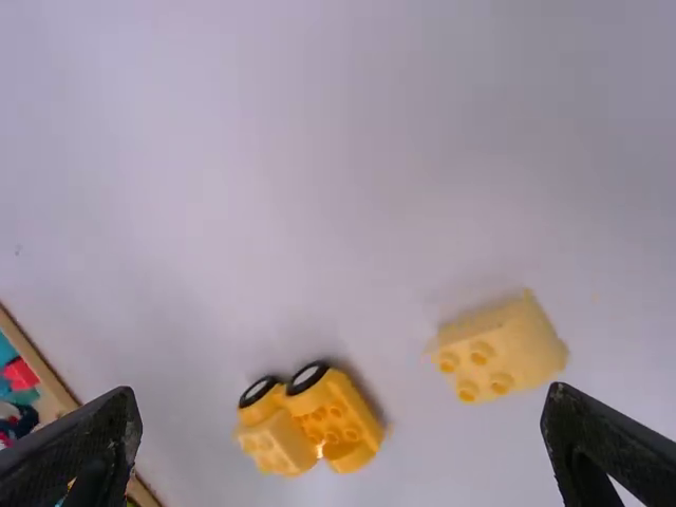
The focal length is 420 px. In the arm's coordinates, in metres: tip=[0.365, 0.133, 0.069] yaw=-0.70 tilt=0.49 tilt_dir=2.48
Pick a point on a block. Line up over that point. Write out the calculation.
Block: pixel (501, 349)
Spot straight below the gripper: (456, 240)
Error right in the picture: about 0.027 m
Error up in the picture: about -0.035 m
Picture right, in the arm's axes = (cos(yaw), sin(yaw)) = (cos(-0.70), sin(-0.70)) = (0.765, -0.644)
Picture up, in the arm's axes = (-sin(yaw), cos(yaw)) = (0.644, 0.765)
Move = error right * picture right + error up * picture up = 0.027 * (0.765, -0.644) + (-0.035) * (0.644, 0.765) = (-0.002, -0.044) m
Goal = tip + move = (0.365, 0.133) + (-0.002, -0.044) = (0.363, 0.089) m
Length of the move = sqrt((-0.002)^2 + (-0.044)^2) = 0.044 m
Lined up to begin with (within 0.02 m)? 0.044 >= 0.02, so no
